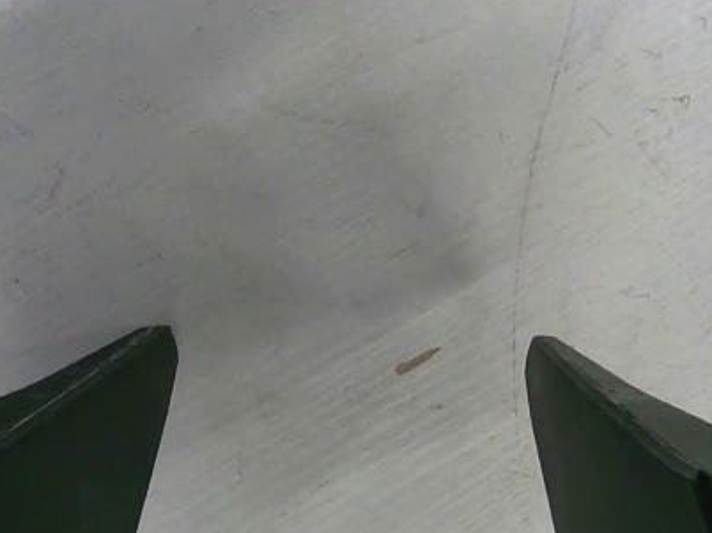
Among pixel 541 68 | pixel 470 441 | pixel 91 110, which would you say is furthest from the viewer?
pixel 470 441

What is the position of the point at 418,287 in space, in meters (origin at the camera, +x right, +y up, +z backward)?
(0.015, -0.005, -0.166)

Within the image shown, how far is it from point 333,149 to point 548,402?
0.216 ft

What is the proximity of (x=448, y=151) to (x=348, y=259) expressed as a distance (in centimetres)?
3.3

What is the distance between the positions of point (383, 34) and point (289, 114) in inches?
0.96

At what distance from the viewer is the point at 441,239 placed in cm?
16.2

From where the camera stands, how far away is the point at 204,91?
0.433 feet

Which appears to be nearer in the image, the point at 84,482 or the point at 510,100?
the point at 84,482

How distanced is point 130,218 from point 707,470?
0.109 metres

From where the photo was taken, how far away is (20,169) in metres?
0.128

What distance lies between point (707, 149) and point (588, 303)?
49 mm

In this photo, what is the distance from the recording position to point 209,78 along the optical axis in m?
0.131

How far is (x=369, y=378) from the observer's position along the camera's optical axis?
17.3cm

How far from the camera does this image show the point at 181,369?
15.6 cm

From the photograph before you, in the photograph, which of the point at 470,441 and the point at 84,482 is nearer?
the point at 84,482

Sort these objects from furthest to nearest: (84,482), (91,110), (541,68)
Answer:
(541,68) > (91,110) > (84,482)

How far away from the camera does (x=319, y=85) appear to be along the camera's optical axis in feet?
0.453

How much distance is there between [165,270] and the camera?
145mm

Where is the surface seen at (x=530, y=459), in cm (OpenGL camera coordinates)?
(5.1, -5.7, -20.3)

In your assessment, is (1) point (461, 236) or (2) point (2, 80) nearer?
(2) point (2, 80)

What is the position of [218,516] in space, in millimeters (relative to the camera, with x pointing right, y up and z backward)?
(-35, -64, -178)

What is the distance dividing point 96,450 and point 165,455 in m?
0.057

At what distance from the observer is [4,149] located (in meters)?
0.126
